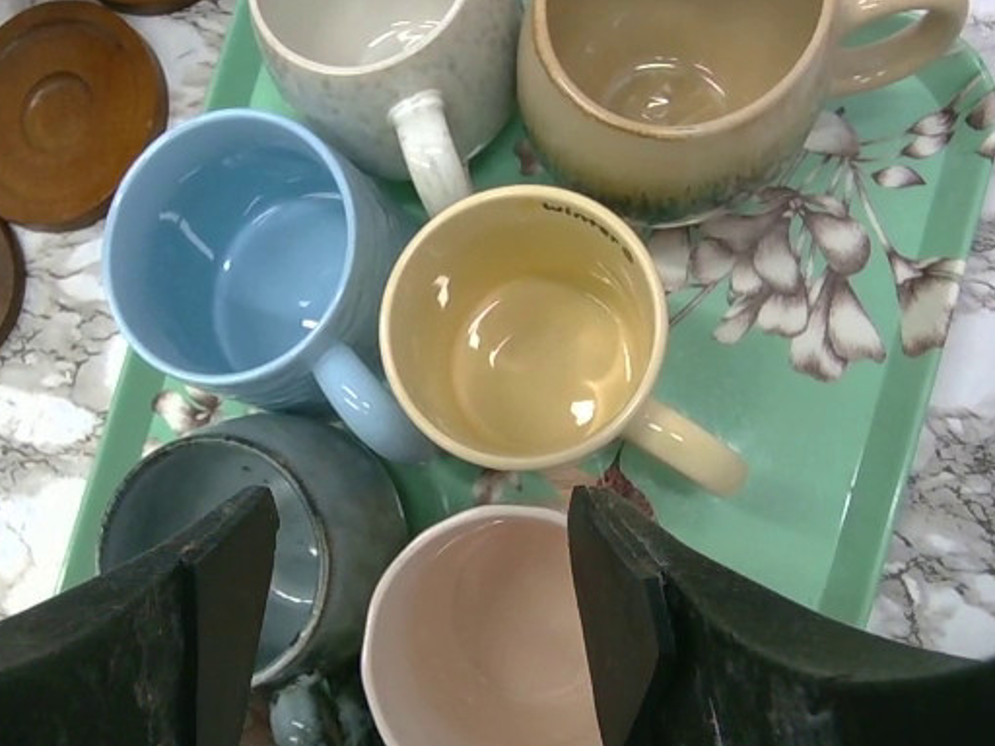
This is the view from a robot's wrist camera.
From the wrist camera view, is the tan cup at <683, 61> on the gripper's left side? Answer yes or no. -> No
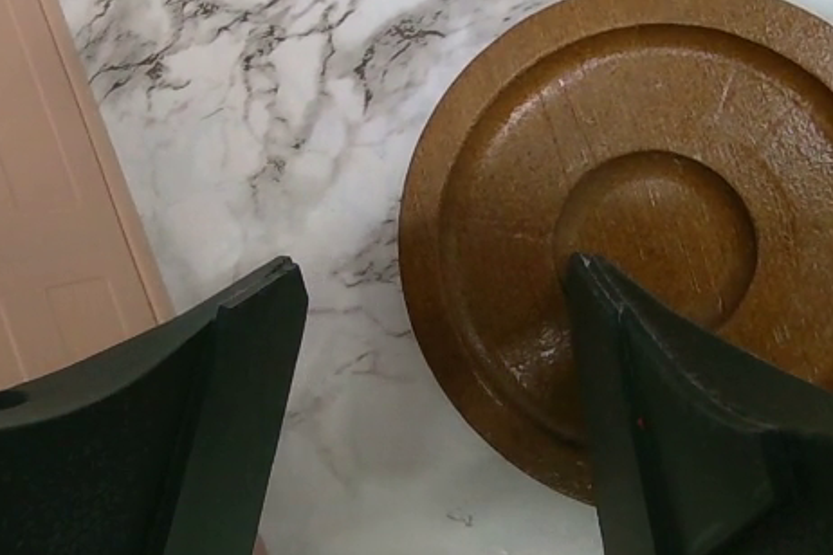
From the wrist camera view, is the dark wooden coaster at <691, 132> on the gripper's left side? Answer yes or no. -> No
